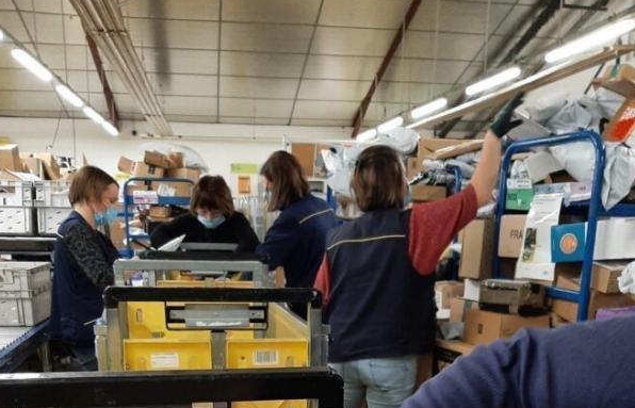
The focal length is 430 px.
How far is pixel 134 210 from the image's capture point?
19.2 feet

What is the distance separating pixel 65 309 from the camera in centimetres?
218

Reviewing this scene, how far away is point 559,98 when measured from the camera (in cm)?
202

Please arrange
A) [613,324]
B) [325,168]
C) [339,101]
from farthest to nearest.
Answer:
[339,101]
[325,168]
[613,324]

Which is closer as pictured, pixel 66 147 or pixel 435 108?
pixel 435 108

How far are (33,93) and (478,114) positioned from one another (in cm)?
1082

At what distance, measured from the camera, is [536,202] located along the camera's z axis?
1998mm

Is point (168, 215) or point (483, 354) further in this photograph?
point (168, 215)

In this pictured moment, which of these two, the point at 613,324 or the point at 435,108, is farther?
the point at 435,108

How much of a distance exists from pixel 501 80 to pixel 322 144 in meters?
2.35

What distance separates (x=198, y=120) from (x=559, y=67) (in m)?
9.71

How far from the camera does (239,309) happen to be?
1125 mm

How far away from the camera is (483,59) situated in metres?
8.67

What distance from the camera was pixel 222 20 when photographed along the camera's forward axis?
7.50 metres

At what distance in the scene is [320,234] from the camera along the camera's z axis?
224 cm

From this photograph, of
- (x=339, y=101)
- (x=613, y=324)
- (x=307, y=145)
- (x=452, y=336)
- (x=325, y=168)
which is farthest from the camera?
(x=339, y=101)

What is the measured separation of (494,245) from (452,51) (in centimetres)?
715

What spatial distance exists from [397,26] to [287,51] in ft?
7.09

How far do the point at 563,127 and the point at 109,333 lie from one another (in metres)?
2.04

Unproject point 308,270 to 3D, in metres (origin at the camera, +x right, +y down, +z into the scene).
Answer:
(-0.05, 0.35, 2.29)

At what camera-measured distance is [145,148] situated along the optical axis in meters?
6.58

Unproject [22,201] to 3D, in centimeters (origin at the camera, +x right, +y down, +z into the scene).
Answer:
(-266, -2, 398)

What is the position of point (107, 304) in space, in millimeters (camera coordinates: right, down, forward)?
(-528, 252, 1101)
